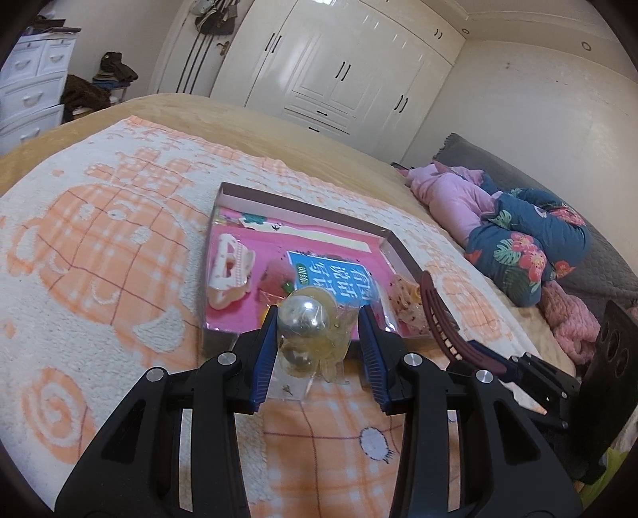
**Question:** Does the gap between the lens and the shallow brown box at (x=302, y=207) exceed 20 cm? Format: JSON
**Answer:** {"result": true}

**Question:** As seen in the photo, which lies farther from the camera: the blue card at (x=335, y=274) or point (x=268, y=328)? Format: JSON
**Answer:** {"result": "blue card at (x=335, y=274)"}

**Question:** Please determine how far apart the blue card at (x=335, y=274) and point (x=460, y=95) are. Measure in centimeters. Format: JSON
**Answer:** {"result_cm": 293.0}

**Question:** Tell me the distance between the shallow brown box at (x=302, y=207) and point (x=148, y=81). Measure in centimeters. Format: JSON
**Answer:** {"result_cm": 328.5}

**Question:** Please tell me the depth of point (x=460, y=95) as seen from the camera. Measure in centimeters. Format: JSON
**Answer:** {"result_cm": 199.1}

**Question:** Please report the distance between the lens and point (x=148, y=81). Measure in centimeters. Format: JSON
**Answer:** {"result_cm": 188.4}

